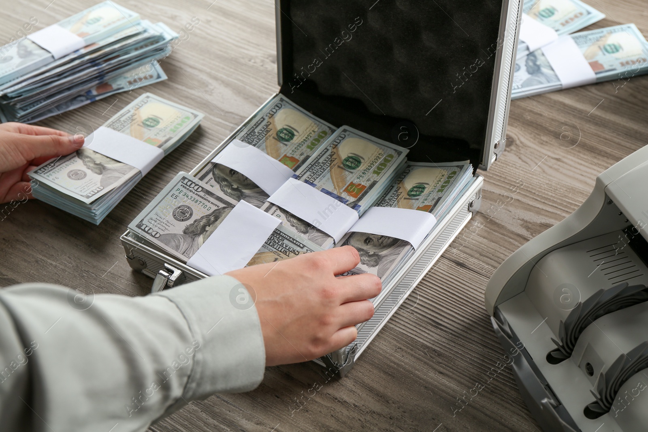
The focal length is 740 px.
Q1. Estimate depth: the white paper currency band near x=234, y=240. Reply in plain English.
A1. In camera coordinates, the white paper currency band near x=234, y=240 has a depth of 0.550m.

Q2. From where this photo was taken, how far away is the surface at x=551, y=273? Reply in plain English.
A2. The surface at x=551, y=273 is at a depth of 0.480m.

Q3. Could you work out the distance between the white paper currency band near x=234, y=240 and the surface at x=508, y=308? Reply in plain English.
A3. The white paper currency band near x=234, y=240 and the surface at x=508, y=308 sit about 0.202m from each other.

